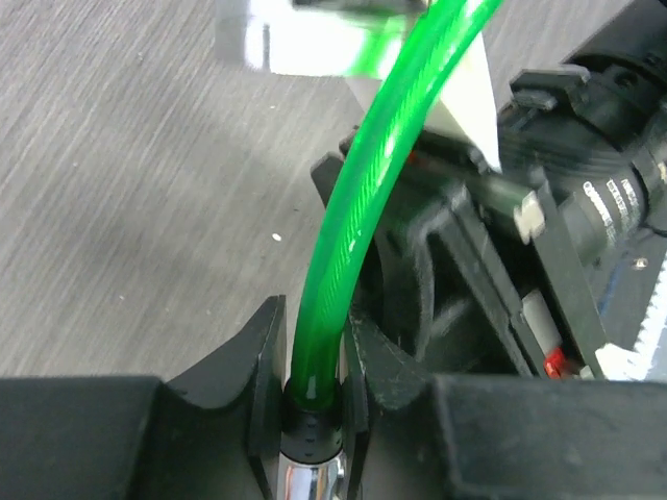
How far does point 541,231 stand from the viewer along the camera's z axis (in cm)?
10.5

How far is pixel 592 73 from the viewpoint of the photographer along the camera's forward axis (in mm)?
144

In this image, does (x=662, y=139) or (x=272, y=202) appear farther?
(x=272, y=202)

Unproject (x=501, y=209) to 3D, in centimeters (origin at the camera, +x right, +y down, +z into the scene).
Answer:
(3.7, -0.9, 10.2)

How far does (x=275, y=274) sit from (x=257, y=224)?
3.3 cm

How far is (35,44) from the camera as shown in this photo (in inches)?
9.34

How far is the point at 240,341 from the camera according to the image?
10.1cm

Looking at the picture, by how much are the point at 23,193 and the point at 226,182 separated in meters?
0.108

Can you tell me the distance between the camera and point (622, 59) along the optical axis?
5.35 inches

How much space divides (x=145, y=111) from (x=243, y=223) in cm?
8.5

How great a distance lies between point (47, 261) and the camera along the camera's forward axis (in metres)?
0.236

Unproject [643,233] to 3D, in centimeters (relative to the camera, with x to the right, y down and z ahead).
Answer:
(26.0, -1.4, 38.4)

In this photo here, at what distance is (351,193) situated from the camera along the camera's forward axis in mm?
92

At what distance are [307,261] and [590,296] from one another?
0.183 metres

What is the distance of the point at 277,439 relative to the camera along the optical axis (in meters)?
0.093

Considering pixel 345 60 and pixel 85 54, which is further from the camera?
pixel 85 54

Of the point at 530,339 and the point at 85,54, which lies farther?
the point at 85,54
